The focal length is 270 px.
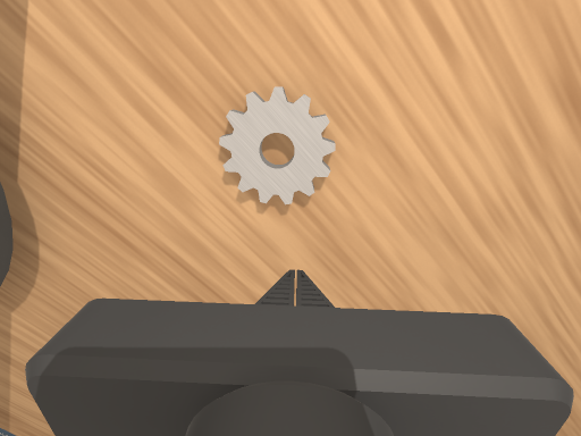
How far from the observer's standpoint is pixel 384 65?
0.115 m

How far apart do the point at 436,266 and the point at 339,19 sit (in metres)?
0.131

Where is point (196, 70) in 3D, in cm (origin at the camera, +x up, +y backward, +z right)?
(6.4, -11.9, -4.1)

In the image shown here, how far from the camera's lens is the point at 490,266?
0.503 feet

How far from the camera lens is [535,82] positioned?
4.53 inches

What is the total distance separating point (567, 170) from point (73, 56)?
23.0cm

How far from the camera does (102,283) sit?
17.2 cm

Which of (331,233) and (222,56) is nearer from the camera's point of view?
(222,56)

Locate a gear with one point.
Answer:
[287, 124]

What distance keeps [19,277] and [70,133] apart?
0.356 feet

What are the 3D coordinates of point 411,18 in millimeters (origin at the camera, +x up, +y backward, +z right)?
(78, -108, 47)

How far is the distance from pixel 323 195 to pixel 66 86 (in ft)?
0.423

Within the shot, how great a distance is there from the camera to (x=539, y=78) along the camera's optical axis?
114 mm

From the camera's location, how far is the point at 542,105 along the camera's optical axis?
0.118 metres

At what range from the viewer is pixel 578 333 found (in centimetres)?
17.0

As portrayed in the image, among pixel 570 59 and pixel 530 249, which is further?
pixel 530 249

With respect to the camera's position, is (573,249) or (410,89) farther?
(573,249)

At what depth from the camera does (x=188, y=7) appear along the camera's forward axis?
110mm
